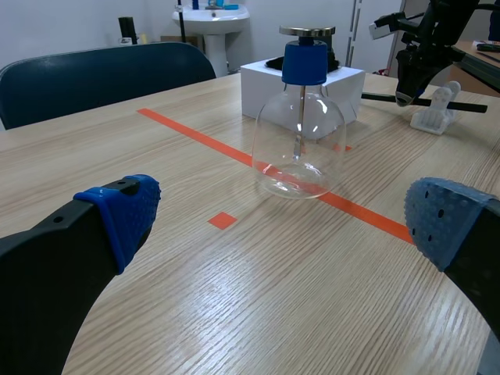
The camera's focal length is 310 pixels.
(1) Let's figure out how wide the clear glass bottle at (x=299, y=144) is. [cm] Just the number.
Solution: 8.6
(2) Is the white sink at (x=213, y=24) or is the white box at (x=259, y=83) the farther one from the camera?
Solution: white sink
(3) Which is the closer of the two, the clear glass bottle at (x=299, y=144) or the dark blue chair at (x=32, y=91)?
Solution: clear glass bottle
